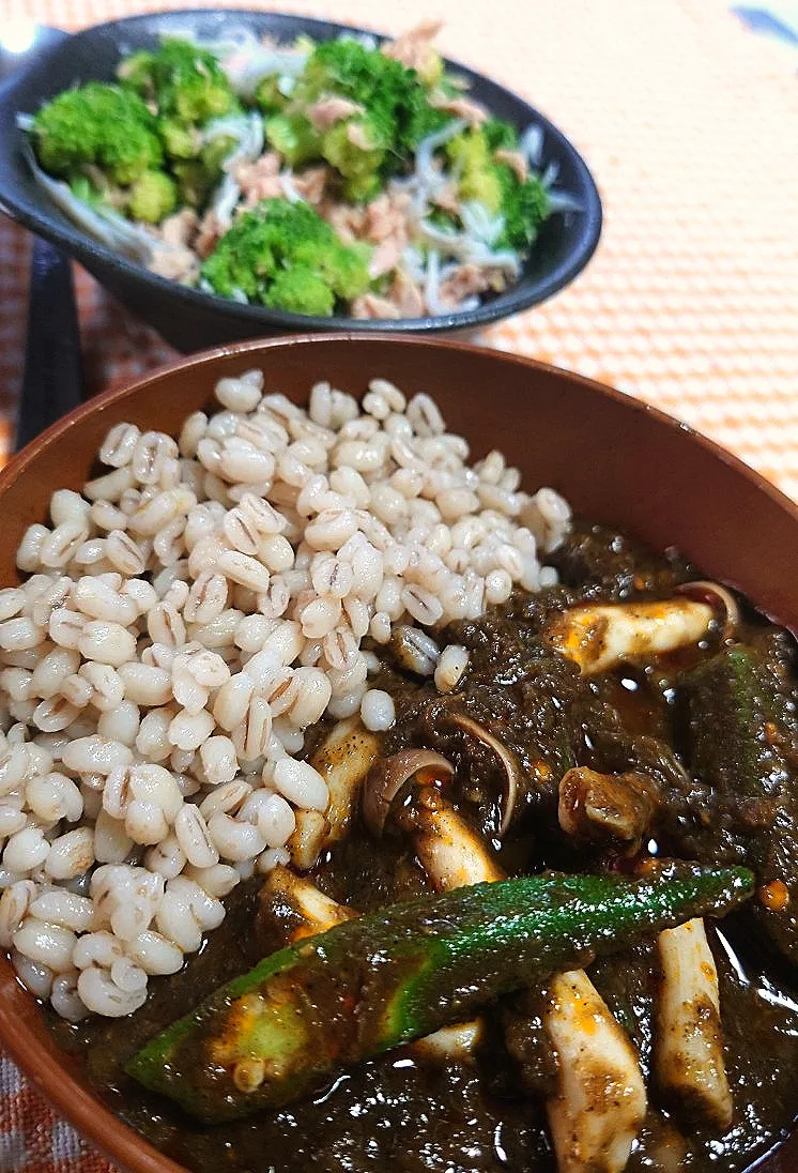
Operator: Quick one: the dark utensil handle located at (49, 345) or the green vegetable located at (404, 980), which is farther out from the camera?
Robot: The dark utensil handle.
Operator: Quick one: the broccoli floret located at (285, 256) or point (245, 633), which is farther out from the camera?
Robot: The broccoli floret located at (285, 256).
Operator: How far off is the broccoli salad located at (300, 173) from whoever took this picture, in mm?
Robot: 290 millimeters.
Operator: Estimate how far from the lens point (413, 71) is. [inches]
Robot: 11.2 inches.
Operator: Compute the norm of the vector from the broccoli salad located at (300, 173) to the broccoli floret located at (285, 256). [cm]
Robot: 4.4 centimeters.
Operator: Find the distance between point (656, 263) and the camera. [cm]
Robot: 32.8 centimeters.
